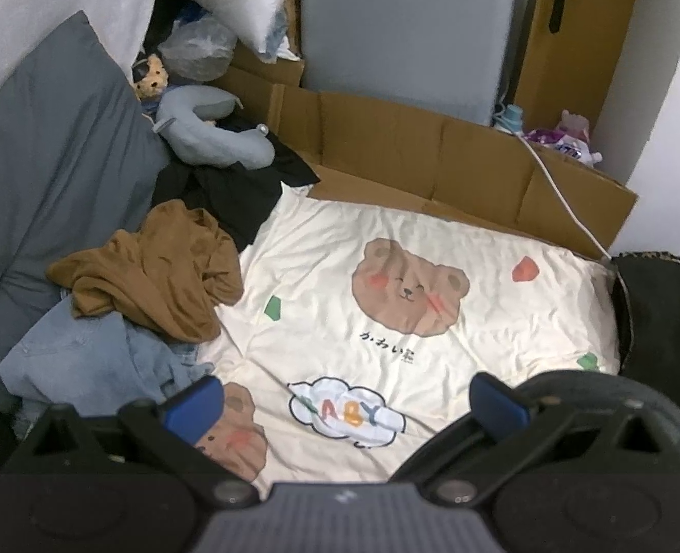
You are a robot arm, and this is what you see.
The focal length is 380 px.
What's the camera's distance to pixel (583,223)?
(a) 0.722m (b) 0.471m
(a) 0.722m
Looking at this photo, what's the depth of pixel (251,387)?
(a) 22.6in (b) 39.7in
(a) 22.6in
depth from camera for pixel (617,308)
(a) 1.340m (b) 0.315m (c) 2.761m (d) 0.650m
(d) 0.650m
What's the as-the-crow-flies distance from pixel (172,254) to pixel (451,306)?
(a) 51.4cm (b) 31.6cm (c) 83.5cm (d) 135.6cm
(a) 51.4cm
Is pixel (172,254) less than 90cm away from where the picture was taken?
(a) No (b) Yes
(b) Yes
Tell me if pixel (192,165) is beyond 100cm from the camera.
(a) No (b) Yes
(a) No
